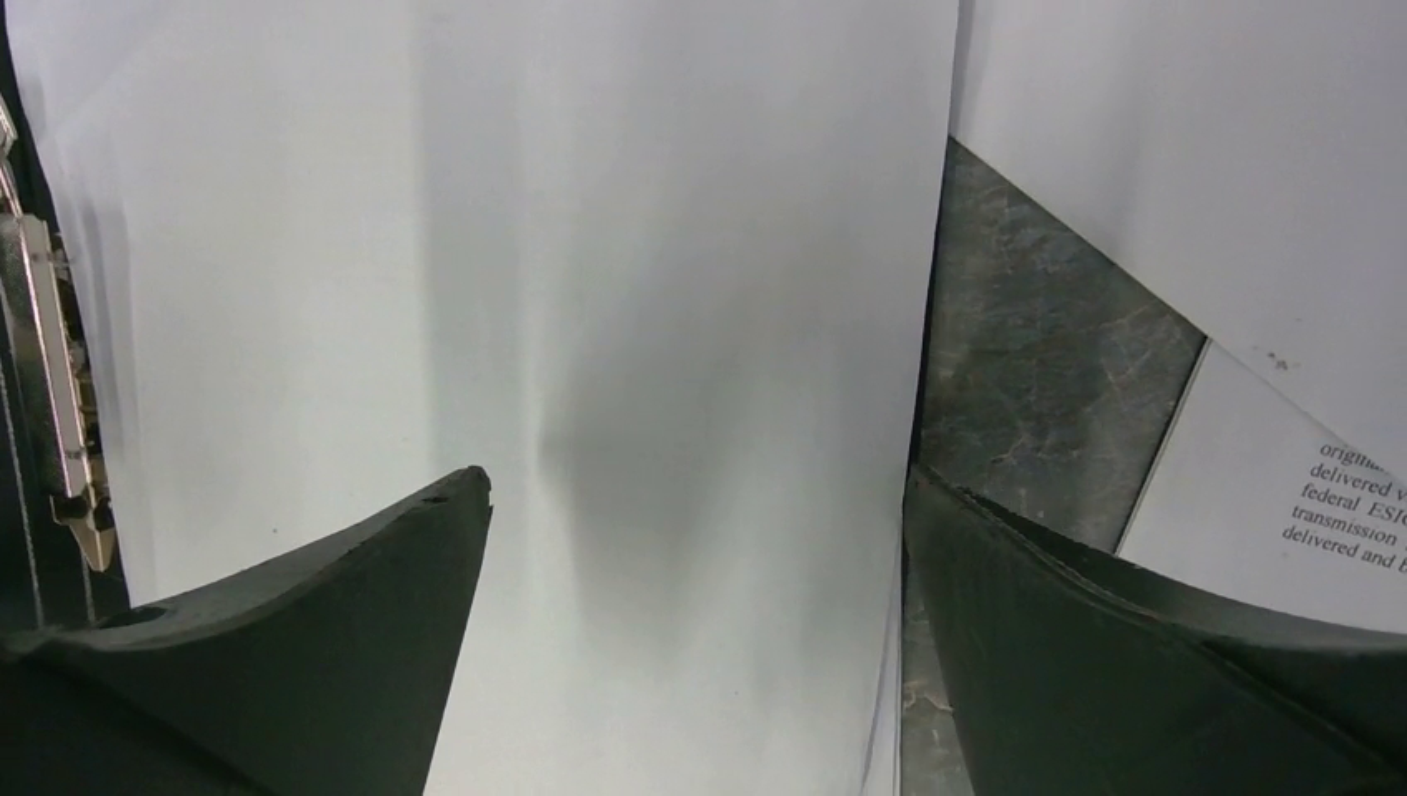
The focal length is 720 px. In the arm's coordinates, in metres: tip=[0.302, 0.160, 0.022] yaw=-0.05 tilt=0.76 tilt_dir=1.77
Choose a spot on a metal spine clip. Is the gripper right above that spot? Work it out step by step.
Metal spine clip: pixel (37, 281)
Spot straight below the gripper: (710, 465)
Gap right in the image ≈ -0.194 m
Gap up in the image ≈ 0.042 m
Image right, in the arm's axes = (cos(yaw), sin(yaw)) = (cos(-0.05), sin(-0.05)) = (0.999, -0.050)
Image up, in the arm's axes = (-sin(yaw), cos(yaw)) = (0.050, 0.999)
Move = gap right · image right + gap up · image up = -0.194 · (0.999, -0.050) + 0.042 · (0.050, 0.999) = (-0.192, 0.052) m
New position = tip + move = (0.302, 0.160) + (-0.192, 0.052) = (0.110, 0.212) m
Distance to move = √((-0.192)² + 0.052²) = 0.199 m
Lined up (within 0.02 m)? 0.199 ≥ 0.02, so no
